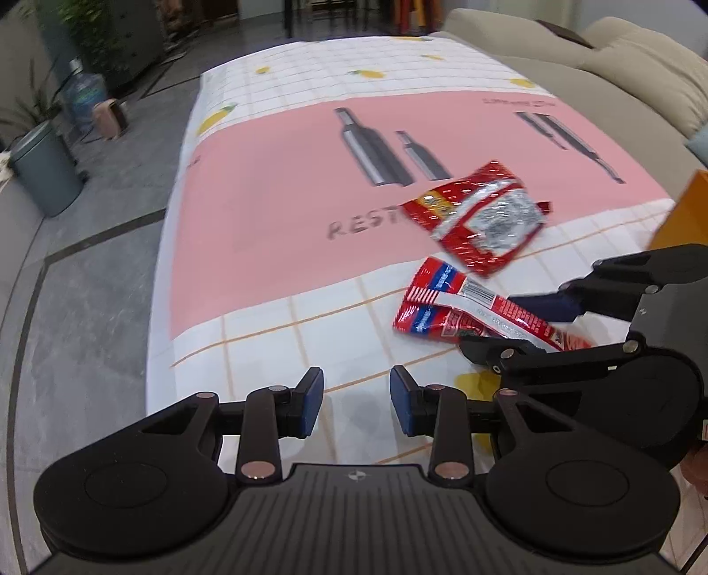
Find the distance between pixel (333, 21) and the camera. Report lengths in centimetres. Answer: 265.8 cm
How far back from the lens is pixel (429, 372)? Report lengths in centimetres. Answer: 18.5 cm
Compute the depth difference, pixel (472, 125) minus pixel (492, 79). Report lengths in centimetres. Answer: -11.5 cm
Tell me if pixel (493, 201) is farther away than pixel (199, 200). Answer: No
